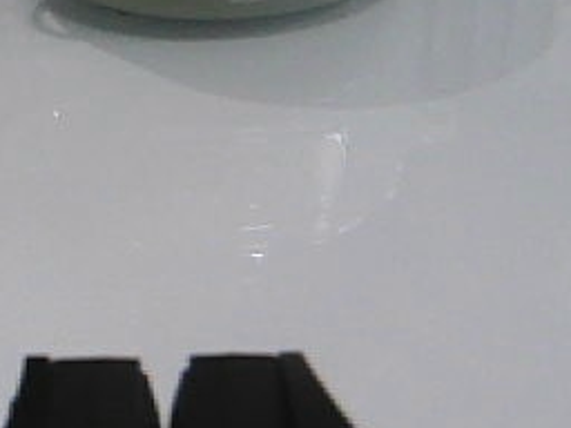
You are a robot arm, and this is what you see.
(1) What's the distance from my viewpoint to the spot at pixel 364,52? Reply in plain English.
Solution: Roughly 23.1 inches from the viewpoint.
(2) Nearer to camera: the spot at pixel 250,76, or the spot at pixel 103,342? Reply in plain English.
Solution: The nearer one is the spot at pixel 103,342.
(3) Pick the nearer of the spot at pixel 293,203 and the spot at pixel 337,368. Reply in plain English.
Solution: The spot at pixel 337,368 is the nearer one.
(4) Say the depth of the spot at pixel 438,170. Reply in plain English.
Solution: Close to 19.1 inches.
